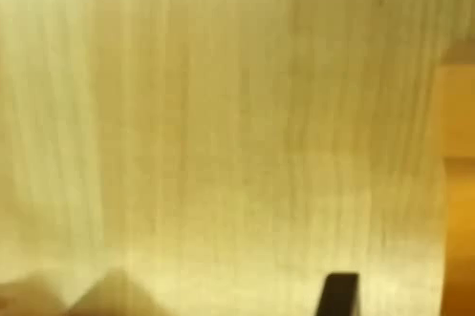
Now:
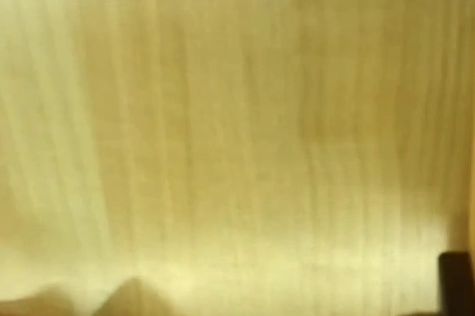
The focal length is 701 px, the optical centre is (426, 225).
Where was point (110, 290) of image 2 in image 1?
[97, 278]
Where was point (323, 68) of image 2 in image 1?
[310, 89]
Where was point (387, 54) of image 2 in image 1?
[367, 81]
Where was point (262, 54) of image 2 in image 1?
[257, 74]
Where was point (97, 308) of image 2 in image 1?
[84, 295]
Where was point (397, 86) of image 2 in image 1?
[373, 109]
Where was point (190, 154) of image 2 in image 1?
[184, 157]
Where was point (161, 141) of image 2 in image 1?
[159, 144]
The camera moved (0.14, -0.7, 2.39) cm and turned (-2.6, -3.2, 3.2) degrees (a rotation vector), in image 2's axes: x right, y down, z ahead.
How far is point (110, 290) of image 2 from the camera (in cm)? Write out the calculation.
Match in image 1: (97, 278)
Lens distortion: small
With the camera's turn undone = (97, 278) rotated by (2.6, 3.2, -3.2) degrees = (147, 262)
Disparity in x = 147 − 110 = 37 px
Pixels from centre = 147 − 426 = -279 px
Depth = (focal length × move right − pixels from centre × move ahead) / disparity = (701 × 0.14 − (-279) × 2.39) / 37 = (98.14 − (-666.81)) / 37 = 764.95 / 37 = 20.7 cm
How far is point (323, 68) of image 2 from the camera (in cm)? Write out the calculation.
Match in image 1: (310, 89)
Lens distortion: small
With the camera's turn undone = (310, 89) rotated by (2.6, 3.2, -3.2) degrees = (341, 63)
Disparity in x = 341 − 323 = 18 px
Pixels from centre = 341 − 426 = -85 px
Depth = (focal length × move right − pixels from centre × move ahead) / disparity = (701 × 0.14 − (-85) × 2.39) / 18 = (98.14 − (-203.15)) / 18 = 301.29 / 18 = 16.7 cm
